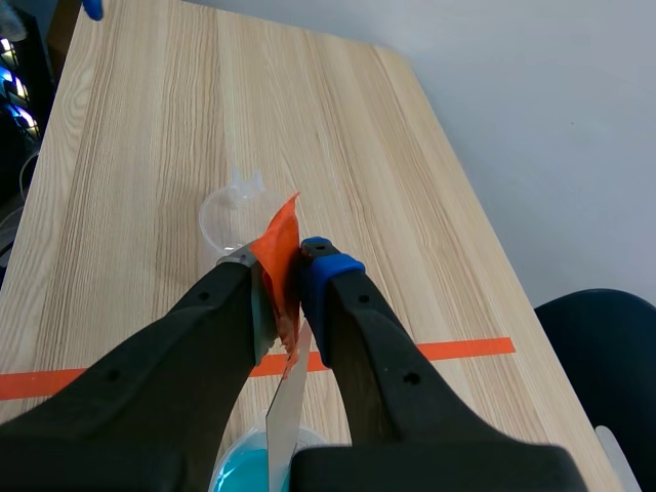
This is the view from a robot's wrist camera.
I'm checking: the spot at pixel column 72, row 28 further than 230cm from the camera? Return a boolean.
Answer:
False
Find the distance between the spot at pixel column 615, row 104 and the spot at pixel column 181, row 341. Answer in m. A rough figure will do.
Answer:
Approx. 0.91m.
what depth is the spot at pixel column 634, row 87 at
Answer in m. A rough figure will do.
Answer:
Approx. 0.71m.
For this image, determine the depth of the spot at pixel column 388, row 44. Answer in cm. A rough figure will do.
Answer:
Approx. 85cm.
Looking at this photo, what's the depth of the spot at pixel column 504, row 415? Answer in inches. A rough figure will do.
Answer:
Approx. 17in.
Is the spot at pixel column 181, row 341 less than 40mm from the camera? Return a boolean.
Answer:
False
